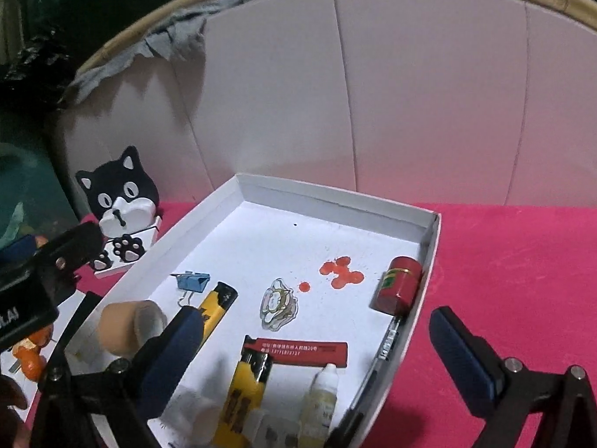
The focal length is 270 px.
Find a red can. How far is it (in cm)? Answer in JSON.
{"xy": [398, 290], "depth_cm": 18.9}
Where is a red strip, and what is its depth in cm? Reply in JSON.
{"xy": [297, 350], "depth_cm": 17.9}
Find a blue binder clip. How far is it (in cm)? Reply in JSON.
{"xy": [193, 281], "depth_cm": 24.5}
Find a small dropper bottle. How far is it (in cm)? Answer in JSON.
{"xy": [318, 405], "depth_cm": 14.1}
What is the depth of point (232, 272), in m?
0.261
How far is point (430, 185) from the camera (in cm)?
29.1
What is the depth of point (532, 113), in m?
0.203
